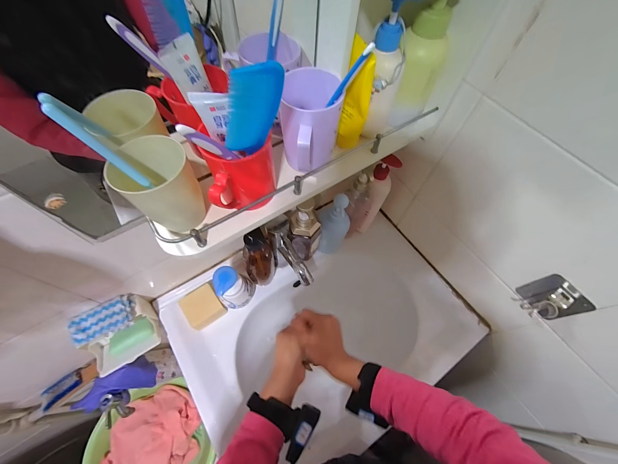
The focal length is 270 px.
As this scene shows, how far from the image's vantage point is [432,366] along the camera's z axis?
0.58 m

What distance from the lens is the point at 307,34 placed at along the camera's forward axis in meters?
0.38

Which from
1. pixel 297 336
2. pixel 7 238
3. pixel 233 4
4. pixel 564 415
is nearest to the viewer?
pixel 7 238

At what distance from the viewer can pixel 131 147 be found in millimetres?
295

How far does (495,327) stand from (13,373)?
1063 mm

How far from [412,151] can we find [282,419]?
53.5cm

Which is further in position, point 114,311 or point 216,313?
point 216,313

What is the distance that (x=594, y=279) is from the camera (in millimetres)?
394

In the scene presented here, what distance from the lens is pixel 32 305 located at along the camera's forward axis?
402 millimetres

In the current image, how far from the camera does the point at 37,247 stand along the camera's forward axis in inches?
13.60

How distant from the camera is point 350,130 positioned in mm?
404

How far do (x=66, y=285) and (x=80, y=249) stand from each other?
70mm

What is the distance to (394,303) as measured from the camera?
72.9 cm

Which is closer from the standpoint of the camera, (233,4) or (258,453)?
(258,453)

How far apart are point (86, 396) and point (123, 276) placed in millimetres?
354

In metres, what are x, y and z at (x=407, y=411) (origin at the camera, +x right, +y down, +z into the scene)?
(0.137, 0.249, 0.369)

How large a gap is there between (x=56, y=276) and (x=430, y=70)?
2.051 feet

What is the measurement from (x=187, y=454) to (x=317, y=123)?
1019mm

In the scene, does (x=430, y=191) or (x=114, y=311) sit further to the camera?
(x=430, y=191)

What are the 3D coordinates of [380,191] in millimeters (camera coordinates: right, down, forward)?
(159, -89, 591)

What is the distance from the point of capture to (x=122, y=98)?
325 mm

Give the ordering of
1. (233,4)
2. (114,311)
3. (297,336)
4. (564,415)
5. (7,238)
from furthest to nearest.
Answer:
(233,4)
(564,415)
(114,311)
(297,336)
(7,238)

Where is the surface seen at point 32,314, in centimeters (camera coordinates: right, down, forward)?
(-43.3, 12.9, 41.7)
